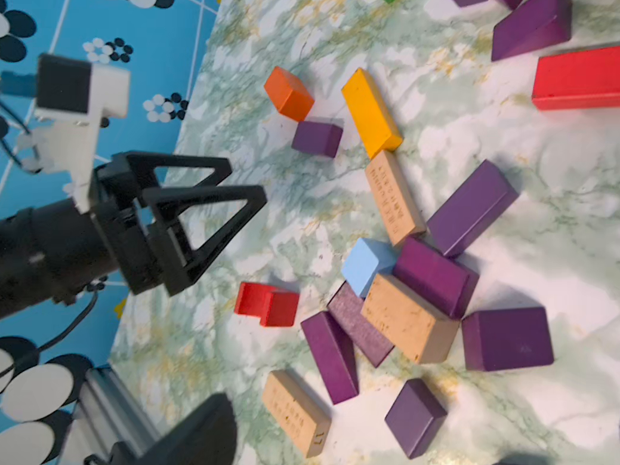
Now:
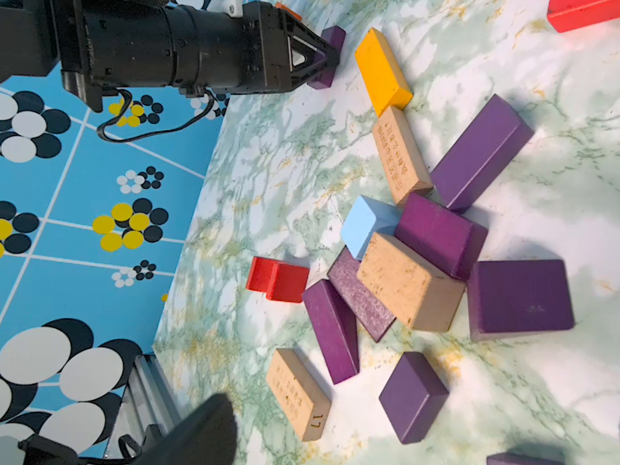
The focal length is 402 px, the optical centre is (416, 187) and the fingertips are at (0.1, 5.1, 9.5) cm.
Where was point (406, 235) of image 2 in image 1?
[406, 276]
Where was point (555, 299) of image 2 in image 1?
[539, 341]
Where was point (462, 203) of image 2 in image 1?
[456, 251]
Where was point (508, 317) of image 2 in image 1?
[504, 357]
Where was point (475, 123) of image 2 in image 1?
[468, 182]
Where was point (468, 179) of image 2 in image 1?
[463, 232]
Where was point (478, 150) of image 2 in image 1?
[472, 208]
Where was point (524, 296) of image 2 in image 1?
[515, 338]
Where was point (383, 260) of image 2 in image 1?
[387, 300]
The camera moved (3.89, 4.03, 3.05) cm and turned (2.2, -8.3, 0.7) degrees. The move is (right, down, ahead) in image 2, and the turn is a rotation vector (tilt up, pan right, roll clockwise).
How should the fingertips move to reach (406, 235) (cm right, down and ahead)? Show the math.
Match in image 1: (406, 276)
Lens distortion: small
Corrected for the turn = (406, 276) rotated by (-2.2, 8.3, -0.7) degrees = (466, 293)
Disparity in x = 466 - 406 = 60 px
Pixels from centre = 466 - 416 = 50 px
Depth = (focal length · move right - pixels from centre · move ahead) / disparity = (402 · 3.89 - 50 · 3.05) / 60 = (1563.78 - 152.5) / 60 = 1411.28 / 60 = 23.5 cm
Right of the camera ≈ -0.6 cm
Down from the camera ≈ 2.6 cm
Offset = (right, down, depth) - fingertips = (-0.6, 2.6, 23.5) - (0.1, 5.1, 9.5) = (-0.7, -2.5, 14.0) cm
Would the fingertips close on that exact spot? no
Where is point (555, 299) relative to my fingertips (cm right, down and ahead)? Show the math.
Match in image 1: (539, 341)
Lens distortion: small, but non-square pixels can throw off triangulation
Estimated depth ≈ 17.4 cm
Right of the camera ≈ 6.0 cm
Down from the camera ≈ 4.5 cm
Offset = (right, down, depth) - fingertips = (6.0, 4.5, 17.4) - (0.1, 5.1, 9.5) = (5.9, -0.6, 7.9) cm
Would the fingertips close on that exact spot? no
